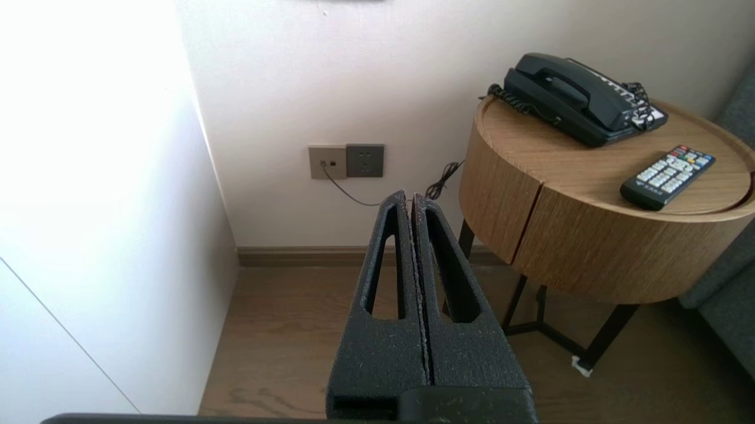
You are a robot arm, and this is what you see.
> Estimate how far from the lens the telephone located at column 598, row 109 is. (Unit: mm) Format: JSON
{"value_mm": 560}
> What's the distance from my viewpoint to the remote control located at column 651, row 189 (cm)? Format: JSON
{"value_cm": 46.1}
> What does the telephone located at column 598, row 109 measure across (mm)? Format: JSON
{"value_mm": 104}
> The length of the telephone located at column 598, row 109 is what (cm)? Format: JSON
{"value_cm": 24.3}
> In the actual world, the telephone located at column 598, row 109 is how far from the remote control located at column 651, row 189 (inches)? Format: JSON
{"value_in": 6.3}
